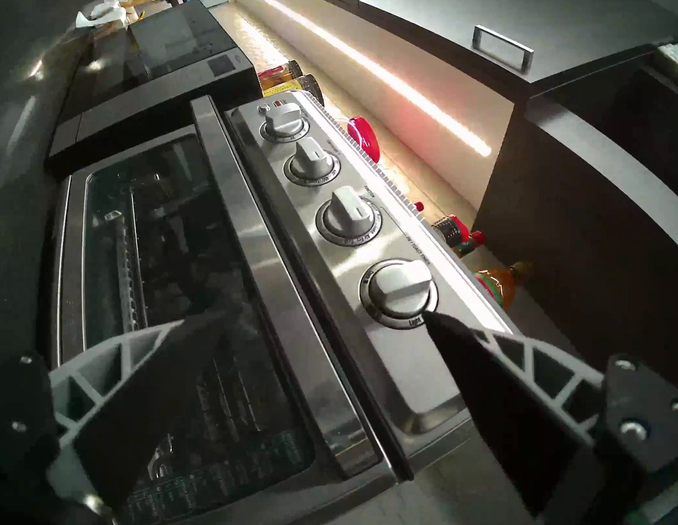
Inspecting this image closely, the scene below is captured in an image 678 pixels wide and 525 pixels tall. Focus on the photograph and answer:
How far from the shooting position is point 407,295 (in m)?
0.20

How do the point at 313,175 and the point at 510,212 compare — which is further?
the point at 510,212

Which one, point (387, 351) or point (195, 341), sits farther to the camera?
point (387, 351)

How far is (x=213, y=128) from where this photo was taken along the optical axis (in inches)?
9.26

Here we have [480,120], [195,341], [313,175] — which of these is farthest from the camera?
[480,120]

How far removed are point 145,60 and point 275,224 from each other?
0.44 metres

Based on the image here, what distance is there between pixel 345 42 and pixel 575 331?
2.859 ft

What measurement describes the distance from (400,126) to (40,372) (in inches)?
33.50

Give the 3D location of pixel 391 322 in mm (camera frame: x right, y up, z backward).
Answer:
(32, -36, -193)

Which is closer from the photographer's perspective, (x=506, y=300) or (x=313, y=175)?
(x=313, y=175)

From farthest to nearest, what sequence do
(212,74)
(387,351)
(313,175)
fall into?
(212,74), (313,175), (387,351)

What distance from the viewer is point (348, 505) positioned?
16.2 centimetres

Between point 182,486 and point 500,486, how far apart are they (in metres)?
0.48

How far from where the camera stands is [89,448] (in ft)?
0.18

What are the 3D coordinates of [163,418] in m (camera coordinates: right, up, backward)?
(-0.047, -0.043, -0.081)

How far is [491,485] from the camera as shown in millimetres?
442

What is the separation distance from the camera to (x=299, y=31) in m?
1.06

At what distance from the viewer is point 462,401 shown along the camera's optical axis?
0.18 meters

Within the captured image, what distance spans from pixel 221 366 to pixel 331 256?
0.10m

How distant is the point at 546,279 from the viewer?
50.6cm

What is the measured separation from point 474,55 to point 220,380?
517 millimetres

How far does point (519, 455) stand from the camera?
6.9cm

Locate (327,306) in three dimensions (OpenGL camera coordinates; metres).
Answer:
(-0.007, -0.028, -0.203)
